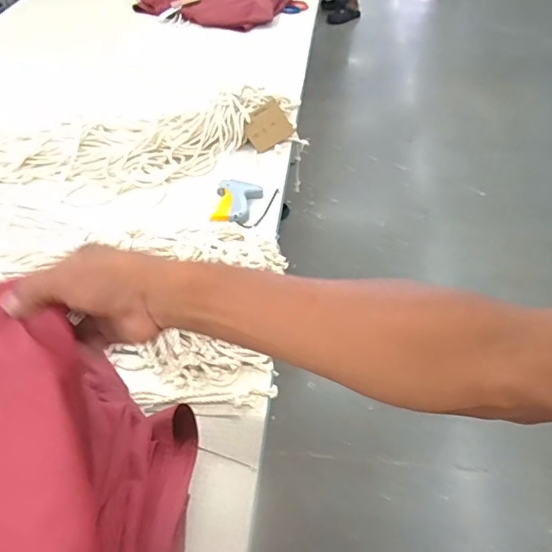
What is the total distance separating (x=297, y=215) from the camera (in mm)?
2020

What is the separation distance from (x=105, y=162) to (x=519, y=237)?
1.619 meters

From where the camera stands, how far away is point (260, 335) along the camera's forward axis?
12.69 inches

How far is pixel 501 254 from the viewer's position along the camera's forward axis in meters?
1.878

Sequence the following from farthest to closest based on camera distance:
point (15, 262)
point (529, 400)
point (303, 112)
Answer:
point (303, 112), point (15, 262), point (529, 400)

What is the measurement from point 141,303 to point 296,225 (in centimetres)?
166.7

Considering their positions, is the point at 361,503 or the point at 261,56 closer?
the point at 361,503

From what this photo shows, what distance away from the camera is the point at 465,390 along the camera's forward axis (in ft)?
0.987

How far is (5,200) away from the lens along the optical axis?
95.1cm

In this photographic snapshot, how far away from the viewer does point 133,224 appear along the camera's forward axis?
89.5 cm

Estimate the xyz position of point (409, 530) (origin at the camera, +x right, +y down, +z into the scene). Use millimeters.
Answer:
(352, 670, 1244)

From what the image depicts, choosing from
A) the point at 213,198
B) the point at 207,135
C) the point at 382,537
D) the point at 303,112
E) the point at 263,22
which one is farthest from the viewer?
the point at 303,112

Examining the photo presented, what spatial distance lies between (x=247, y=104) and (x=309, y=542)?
107.8 cm

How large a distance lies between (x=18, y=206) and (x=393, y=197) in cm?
157.0

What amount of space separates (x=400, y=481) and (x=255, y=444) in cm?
85.7

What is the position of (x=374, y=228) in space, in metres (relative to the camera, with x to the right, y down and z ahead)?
(0.405, -0.197, 1.952)

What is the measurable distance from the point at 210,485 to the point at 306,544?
76.5 centimetres

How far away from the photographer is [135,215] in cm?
91.9

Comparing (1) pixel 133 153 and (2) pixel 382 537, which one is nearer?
(1) pixel 133 153

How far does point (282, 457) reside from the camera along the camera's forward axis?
1312 mm

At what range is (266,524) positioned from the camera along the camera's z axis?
120.6 centimetres

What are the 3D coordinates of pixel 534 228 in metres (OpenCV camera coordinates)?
(1.050, -0.193, 1.919)

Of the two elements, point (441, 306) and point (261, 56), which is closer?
point (441, 306)
